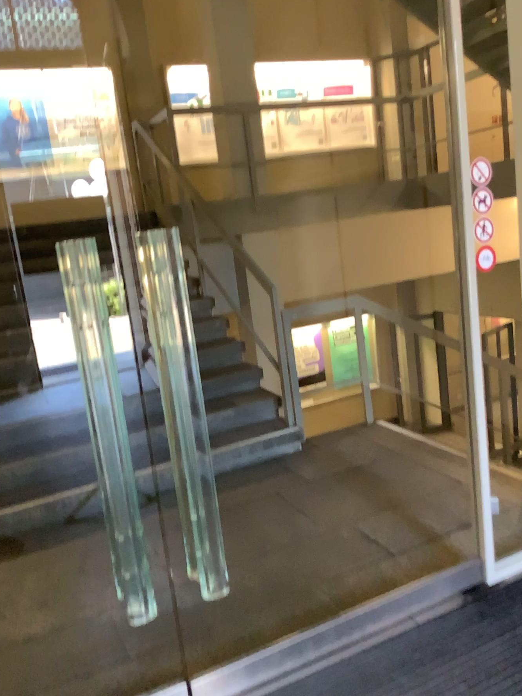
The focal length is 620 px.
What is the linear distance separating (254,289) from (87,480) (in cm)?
156

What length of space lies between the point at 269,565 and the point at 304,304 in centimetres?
199

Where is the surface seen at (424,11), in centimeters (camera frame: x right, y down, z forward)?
(112, -230, 418)

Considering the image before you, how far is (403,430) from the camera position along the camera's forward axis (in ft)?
14.2

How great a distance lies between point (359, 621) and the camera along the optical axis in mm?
2290

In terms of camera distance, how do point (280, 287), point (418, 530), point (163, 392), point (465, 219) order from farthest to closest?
1. point (280, 287)
2. point (418, 530)
3. point (465, 219)
4. point (163, 392)

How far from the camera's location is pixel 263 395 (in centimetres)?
443

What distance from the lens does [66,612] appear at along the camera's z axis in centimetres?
265

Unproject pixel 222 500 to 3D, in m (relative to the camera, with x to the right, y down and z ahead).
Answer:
(-0.22, 0.86, 3.53)

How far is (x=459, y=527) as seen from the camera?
9.67 ft

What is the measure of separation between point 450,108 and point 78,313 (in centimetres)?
146

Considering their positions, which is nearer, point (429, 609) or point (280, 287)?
point (429, 609)

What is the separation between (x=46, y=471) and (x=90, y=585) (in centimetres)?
113

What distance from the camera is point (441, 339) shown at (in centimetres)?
360

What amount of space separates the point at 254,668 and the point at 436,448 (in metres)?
2.10

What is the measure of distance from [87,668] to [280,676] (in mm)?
713

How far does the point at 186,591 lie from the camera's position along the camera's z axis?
2570 mm

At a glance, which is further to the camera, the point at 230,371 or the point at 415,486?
the point at 230,371

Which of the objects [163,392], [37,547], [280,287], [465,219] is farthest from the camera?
[280,287]

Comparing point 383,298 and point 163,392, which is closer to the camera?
point 163,392

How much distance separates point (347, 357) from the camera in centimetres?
444

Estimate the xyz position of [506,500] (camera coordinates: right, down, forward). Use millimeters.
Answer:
(1227, 764, 3134)

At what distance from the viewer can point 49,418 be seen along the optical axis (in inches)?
158
